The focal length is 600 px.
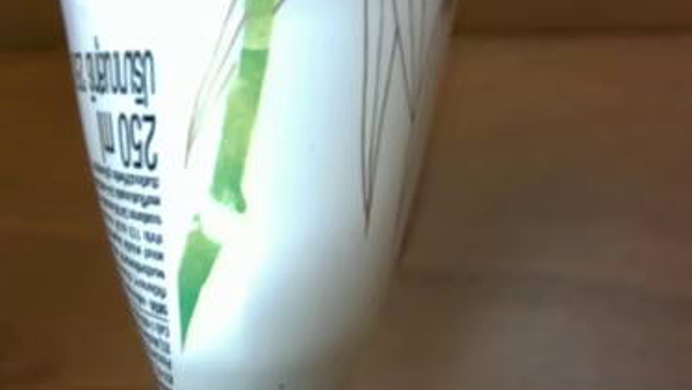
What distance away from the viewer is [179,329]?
6.3cm

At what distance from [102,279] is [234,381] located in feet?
1.202

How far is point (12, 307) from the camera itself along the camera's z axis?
398 mm

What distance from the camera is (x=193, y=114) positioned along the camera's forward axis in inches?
2.35

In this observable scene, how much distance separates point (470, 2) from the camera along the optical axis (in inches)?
15.46

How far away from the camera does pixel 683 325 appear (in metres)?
0.324

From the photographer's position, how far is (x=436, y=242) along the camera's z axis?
0.363m

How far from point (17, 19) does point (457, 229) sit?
1.295 feet

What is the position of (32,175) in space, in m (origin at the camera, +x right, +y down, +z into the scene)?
(-0.245, -0.016, 0.442)

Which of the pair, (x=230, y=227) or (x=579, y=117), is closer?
(x=230, y=227)

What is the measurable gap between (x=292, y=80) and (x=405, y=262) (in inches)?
12.15

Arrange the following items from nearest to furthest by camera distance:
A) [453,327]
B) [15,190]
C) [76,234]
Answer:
[453,327] → [76,234] → [15,190]

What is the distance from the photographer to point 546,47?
0.401 metres

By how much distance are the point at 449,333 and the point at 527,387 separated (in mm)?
47

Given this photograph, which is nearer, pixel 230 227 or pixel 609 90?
pixel 230 227

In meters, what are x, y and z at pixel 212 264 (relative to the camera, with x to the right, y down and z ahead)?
(-0.014, 0.007, 0.061)

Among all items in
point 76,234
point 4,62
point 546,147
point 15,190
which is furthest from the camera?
point 4,62

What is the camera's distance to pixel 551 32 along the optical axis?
405 mm

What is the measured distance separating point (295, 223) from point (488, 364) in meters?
0.294

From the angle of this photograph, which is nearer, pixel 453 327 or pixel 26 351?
pixel 453 327

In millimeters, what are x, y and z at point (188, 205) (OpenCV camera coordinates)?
(-16, 1, 61)

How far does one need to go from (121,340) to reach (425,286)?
0.197m

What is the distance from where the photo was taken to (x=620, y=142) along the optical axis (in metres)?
0.368
